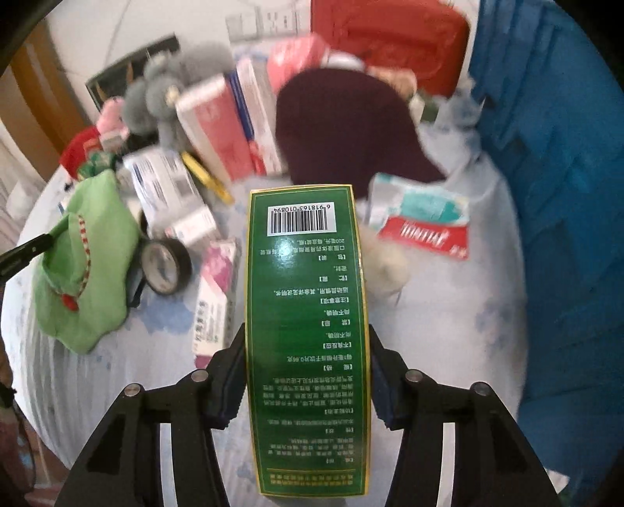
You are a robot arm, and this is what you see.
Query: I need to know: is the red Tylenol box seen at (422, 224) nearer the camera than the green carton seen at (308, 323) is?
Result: No.
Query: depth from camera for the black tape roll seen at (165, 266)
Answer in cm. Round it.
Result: About 19 centimetres.
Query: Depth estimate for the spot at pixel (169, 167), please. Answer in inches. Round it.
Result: About 8 inches.
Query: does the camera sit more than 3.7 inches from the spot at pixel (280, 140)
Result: Yes.
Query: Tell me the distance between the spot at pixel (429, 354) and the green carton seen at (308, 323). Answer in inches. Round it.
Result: About 5 inches.
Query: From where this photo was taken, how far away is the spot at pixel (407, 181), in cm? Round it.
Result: About 21 centimetres.
